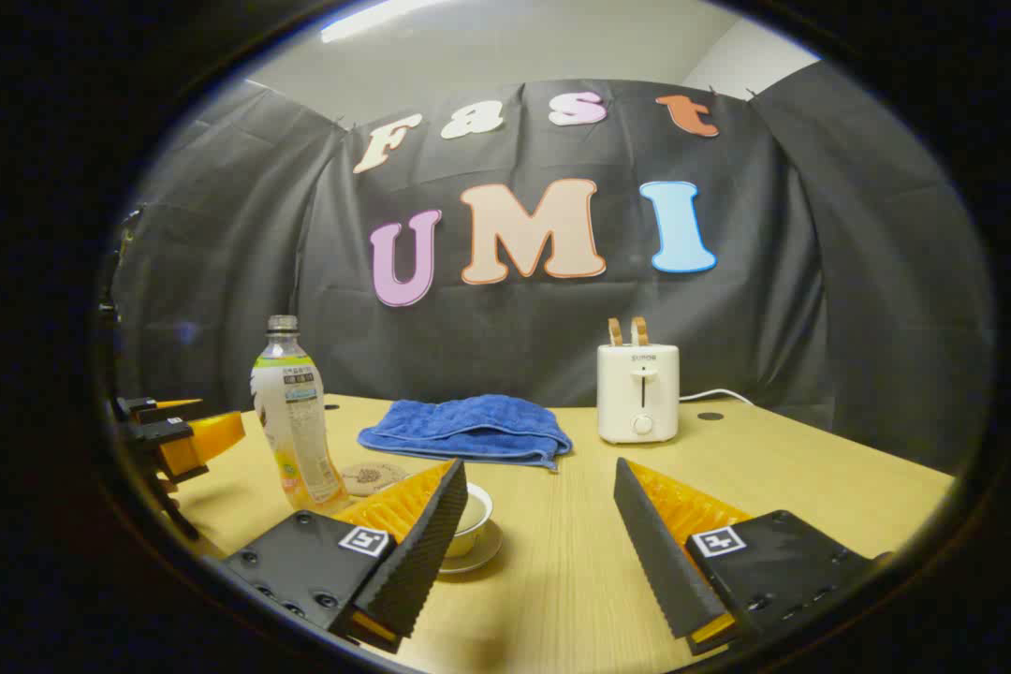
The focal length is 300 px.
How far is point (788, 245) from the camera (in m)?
0.56
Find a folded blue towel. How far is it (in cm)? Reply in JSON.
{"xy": [468, 429], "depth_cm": 41.7}
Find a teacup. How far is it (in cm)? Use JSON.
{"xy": [475, 517], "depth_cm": 16.9}
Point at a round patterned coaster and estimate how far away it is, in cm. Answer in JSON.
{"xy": [372, 476], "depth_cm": 28.3}
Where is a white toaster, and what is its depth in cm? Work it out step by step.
Position in the image: (638, 393)
Edge pixels: (597, 393), (679, 393)
Size in pixels = 679 - 597 = 82 px
Actual size: about 12.5 cm
Distance from the camera = focal length * actual size / size in pixels = 300 * 12.5 / 82 = 45.7 cm
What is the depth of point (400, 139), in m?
0.86
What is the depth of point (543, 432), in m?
0.42
